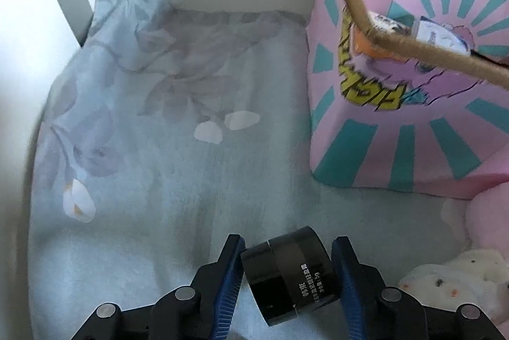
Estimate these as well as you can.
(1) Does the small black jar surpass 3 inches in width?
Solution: no
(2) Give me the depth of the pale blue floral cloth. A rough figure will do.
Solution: Looks like 6 inches.
